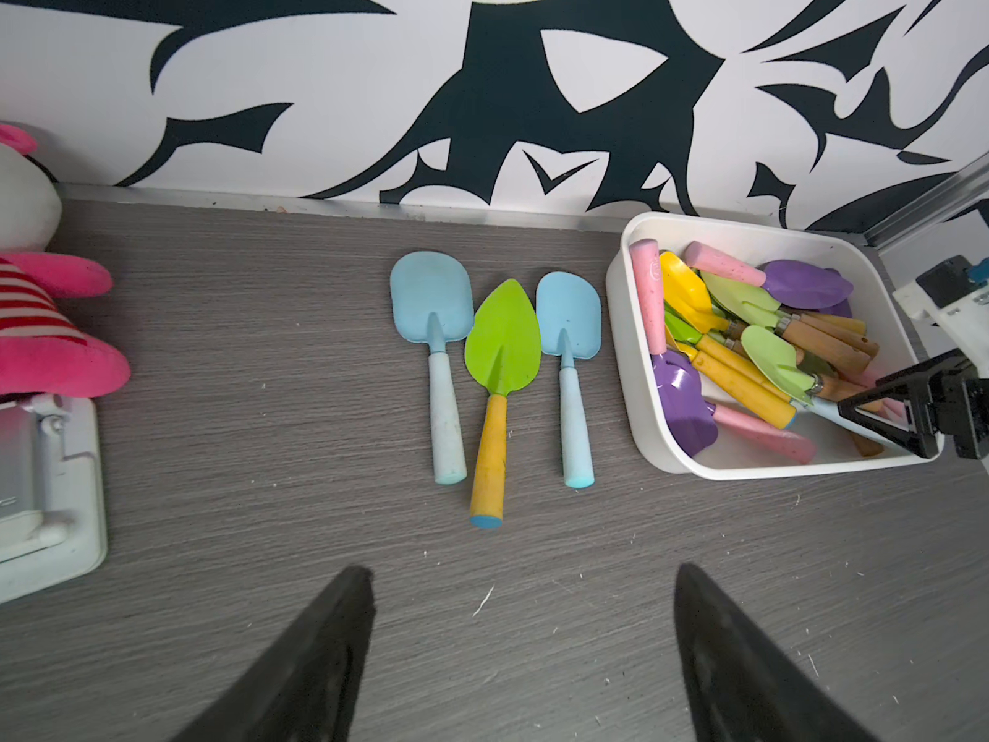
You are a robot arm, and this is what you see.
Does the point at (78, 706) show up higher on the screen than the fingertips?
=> No.
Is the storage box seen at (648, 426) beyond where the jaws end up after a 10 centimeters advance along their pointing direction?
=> yes
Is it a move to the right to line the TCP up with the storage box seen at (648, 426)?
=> yes
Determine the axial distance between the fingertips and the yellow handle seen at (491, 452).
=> Roughly 20.3 centimeters ahead of the tips.
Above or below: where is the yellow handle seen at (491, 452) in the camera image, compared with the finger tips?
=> In the camera image, the yellow handle seen at (491, 452) is above the finger tips.
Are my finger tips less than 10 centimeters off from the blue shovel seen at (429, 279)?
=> no
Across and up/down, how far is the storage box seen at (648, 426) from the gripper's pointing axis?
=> Shift 11.8 centimeters right and 12.7 centimeters down.
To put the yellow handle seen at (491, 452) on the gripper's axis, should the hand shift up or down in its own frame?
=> Move down.
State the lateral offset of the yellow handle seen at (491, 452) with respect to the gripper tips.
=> Maybe 1.7 centimeters left.
